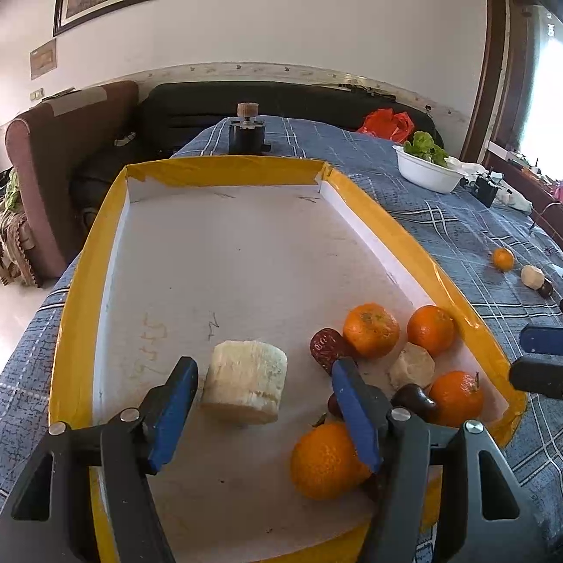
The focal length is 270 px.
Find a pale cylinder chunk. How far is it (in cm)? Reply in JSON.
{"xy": [245, 381], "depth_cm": 10.6}
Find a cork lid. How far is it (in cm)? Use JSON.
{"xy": [248, 110], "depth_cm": 35.9}
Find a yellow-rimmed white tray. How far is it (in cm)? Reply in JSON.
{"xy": [102, 260], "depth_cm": 16.2}
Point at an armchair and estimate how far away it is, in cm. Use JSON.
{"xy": [50, 173], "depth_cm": 79.8}
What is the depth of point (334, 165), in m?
0.40
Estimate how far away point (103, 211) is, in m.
0.17
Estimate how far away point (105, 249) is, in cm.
16.9
